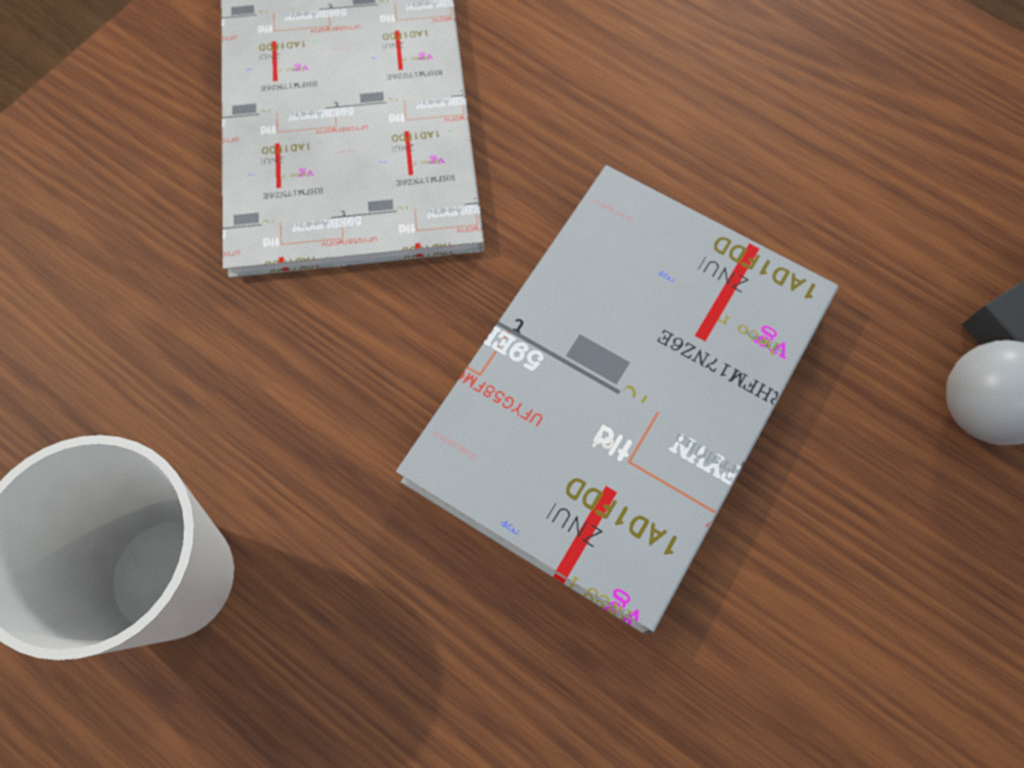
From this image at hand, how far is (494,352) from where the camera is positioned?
0.384m

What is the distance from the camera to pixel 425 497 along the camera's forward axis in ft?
1.244

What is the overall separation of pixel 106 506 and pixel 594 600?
0.205 metres

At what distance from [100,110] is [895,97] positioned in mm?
430

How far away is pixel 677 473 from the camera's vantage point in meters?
0.365

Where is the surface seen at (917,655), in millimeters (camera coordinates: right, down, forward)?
(172, 115, 359)

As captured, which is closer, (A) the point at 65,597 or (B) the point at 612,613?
(A) the point at 65,597

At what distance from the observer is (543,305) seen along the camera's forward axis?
15.44 inches

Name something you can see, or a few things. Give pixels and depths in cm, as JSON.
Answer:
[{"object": "book", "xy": [620, 396], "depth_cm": 37.7}]

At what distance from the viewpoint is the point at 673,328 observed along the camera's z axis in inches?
15.31

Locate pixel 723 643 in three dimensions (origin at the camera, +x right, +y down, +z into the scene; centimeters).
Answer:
(9.0, 11.1, 35.9)

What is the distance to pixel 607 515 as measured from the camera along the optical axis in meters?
0.358

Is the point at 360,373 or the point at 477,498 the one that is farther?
the point at 360,373

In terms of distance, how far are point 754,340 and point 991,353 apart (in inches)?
3.91

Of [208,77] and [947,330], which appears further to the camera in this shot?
[208,77]

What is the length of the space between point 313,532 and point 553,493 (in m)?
0.108

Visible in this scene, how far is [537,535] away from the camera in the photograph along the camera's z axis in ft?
1.164

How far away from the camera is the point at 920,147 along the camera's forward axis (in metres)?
0.450
